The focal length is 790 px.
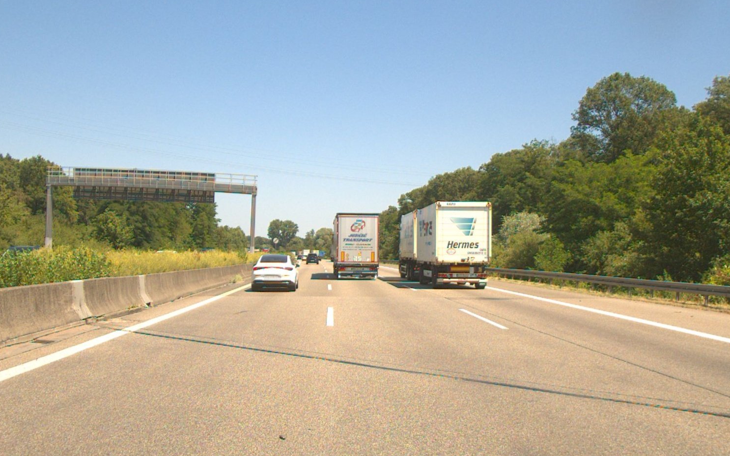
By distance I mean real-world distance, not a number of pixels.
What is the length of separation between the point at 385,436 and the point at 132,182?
7138cm

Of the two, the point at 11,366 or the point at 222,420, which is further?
the point at 11,366

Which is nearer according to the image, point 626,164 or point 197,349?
point 197,349

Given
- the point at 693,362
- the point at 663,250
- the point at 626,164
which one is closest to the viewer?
the point at 693,362

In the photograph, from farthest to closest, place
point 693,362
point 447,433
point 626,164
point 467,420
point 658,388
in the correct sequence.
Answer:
point 626,164
point 693,362
point 658,388
point 467,420
point 447,433

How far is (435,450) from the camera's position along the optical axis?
20.1ft

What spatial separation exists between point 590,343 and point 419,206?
3032cm

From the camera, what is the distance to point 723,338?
14.5 m

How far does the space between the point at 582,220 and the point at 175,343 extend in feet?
126

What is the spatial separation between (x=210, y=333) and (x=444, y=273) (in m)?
21.5

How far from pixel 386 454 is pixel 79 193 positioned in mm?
74731

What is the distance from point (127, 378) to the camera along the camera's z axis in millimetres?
9347

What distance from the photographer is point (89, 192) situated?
75.3m

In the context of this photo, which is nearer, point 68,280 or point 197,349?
point 197,349

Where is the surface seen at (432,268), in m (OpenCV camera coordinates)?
(3.36, 1.92, 39.89)

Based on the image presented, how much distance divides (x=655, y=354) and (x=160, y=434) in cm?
861

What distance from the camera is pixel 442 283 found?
35.5 metres

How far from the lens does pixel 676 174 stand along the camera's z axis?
3618 cm

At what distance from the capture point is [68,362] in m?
10.6

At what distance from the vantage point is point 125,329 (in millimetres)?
15143

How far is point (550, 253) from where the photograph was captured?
4637cm

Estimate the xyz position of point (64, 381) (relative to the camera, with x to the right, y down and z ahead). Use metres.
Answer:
(-3.48, 1.69, 9.06)

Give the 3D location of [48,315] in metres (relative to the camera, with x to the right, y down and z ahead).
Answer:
(-5.82, 1.54, 14.40)
